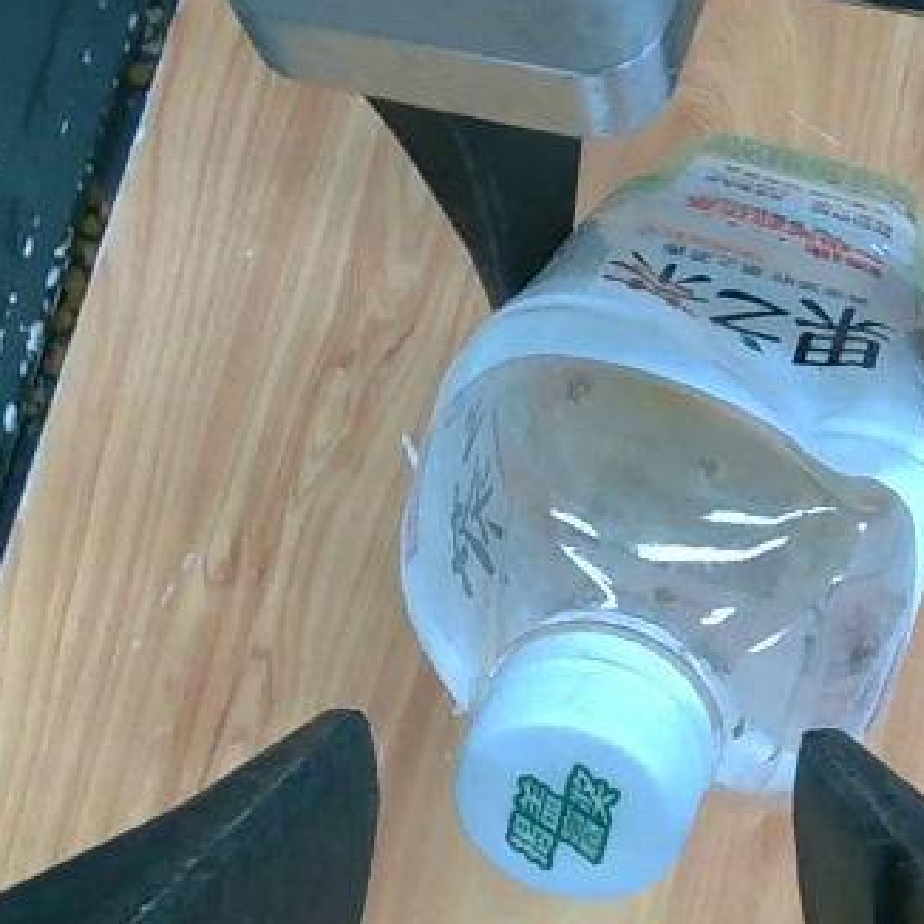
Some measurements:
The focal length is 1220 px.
Suppose the right arm holds the white cap at (585, 766) and the left arm holds the bottle at (670, 537), each across its width. Which arm has its fingers farther apart, left arm or right arm?
Options: right arm | left arm
left arm
If a slot were cut just big enough for the white cap at (585, 766) to pass through lying flat, could the bottle at (670, 537) also pass through it?
Options: yes | no
no
